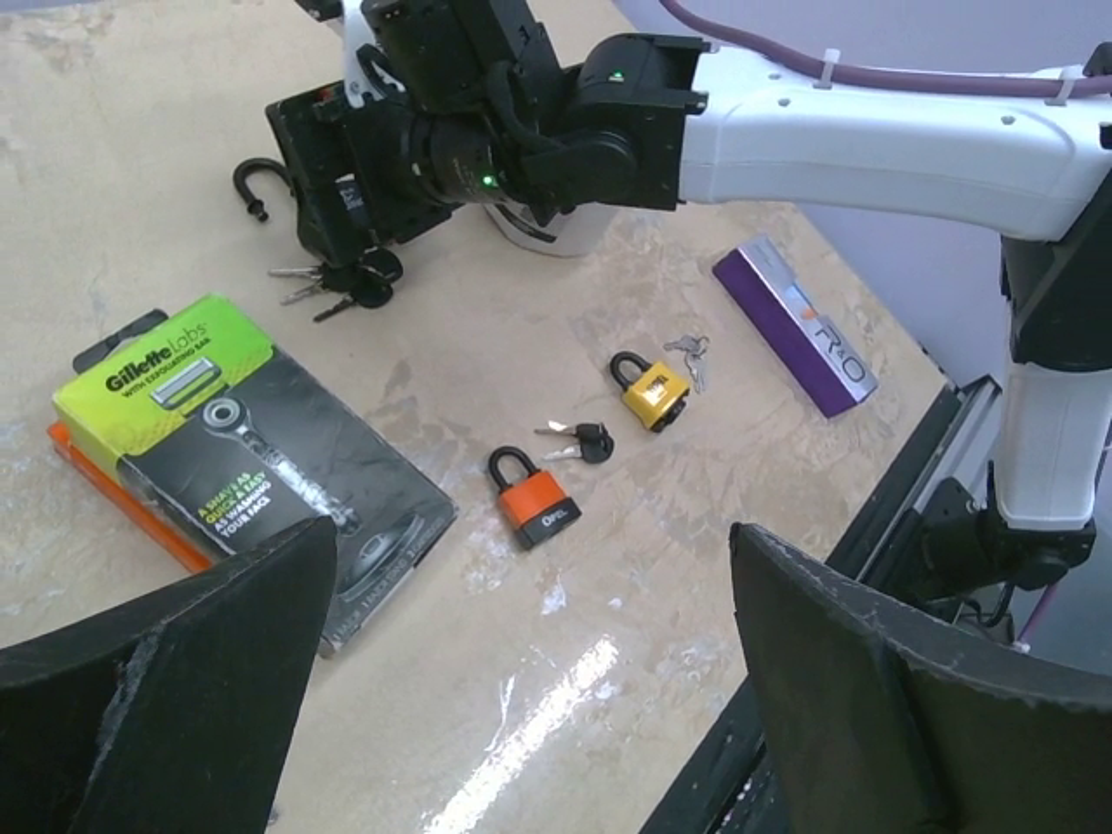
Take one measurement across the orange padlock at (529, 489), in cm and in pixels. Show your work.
True span ~ 4.2 cm
Opposite edges: (501, 506), (553, 476)
Apparent span = sqrt((553 - 501)**2 + (506 - 476)**2) = 60 px
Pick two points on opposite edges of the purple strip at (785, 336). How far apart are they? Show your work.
True span ~ 18.4 cm
Opposite edges: (725, 258), (844, 411)
Apparent span = sqrt((844 - 725)**2 + (411 - 258)**2) = 194 px
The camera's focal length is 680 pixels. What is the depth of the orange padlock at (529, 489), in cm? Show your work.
Distance = focal length * true span / apparent span = 680 * 4.2 / 60 = 47.6 cm
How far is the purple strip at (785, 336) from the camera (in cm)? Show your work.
Distance = focal length * true span / apparent span = 680 * 18.4 / 194 = 64.5 cm
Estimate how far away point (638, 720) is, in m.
0.449
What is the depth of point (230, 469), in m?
0.333
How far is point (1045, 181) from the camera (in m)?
0.292
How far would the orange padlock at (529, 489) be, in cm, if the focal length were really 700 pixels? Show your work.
Distance = focal length * true span / apparent span = 700 * 4.2 / 60 = 49.0 cm
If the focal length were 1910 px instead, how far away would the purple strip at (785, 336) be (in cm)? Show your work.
Distance = focal length * true span / apparent span = 1910 * 18.4 / 194 = 181.2 cm
